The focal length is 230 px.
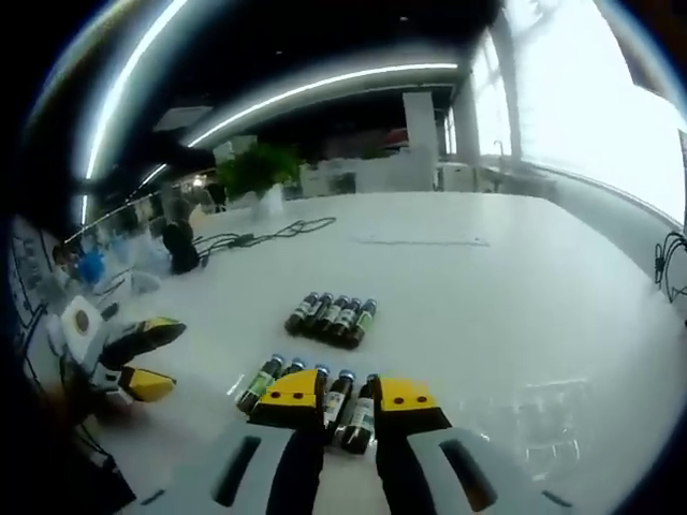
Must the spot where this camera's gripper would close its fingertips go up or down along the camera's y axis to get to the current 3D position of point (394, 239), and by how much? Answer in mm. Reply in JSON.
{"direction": "up", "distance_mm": 106}

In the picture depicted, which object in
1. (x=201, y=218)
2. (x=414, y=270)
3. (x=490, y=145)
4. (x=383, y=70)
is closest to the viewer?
(x=414, y=270)

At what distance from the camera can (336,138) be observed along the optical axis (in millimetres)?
4603

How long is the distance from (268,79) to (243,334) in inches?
163.08

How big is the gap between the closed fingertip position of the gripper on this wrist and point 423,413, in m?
0.061

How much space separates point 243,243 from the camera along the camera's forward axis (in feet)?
1.942

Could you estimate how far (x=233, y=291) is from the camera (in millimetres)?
363

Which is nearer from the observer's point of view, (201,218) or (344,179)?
(201,218)

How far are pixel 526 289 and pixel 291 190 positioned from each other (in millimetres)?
5055

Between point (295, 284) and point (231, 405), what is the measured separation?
22.3 cm

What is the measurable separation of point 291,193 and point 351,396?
506.4cm

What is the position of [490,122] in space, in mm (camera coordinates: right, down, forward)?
(1770, -1860, 2178)

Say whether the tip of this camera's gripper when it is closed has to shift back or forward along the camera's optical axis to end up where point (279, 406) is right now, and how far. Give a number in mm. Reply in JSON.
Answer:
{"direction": "back", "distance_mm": 56}

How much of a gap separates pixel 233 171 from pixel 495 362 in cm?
91.1

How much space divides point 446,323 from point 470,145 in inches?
171.74

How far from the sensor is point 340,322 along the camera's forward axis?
0.784ft

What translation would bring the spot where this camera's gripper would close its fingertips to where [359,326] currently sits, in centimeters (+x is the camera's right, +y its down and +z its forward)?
(-0.8, 1.1, 10.4)

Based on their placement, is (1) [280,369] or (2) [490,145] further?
(2) [490,145]

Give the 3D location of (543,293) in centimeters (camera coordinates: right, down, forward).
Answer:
(27.0, 4.3, 24.2)

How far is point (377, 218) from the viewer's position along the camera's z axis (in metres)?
0.633

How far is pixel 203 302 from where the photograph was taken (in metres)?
0.342

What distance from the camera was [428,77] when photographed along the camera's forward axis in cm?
322.0

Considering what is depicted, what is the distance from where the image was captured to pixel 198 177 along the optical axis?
4222 millimetres

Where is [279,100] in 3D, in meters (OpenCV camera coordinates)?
(-1.478, -3.177, 3.388)

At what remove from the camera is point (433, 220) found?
0.567 m

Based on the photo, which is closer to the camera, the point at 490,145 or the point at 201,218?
the point at 201,218

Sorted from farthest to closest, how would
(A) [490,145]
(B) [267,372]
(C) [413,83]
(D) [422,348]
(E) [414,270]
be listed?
(C) [413,83] > (A) [490,145] > (E) [414,270] > (D) [422,348] > (B) [267,372]
